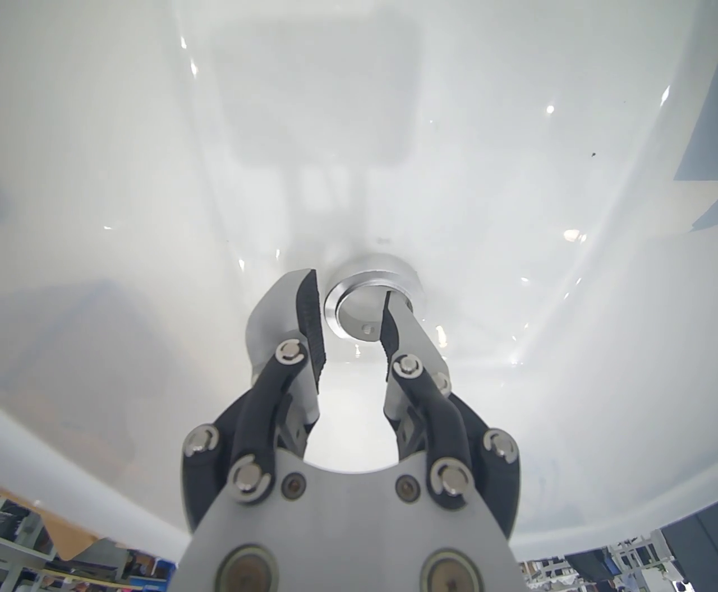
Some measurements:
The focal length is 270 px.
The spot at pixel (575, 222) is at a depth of 4 inches.
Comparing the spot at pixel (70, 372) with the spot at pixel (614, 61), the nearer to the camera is the spot at pixel (614, 61).
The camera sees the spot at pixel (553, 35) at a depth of 3 inches.
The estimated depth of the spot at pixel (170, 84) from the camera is 3 inches.
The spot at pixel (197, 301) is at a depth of 6 inches.
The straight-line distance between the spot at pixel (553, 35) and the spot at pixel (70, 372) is 9 inches.
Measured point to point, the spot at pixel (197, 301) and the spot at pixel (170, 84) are 4 inches apart.
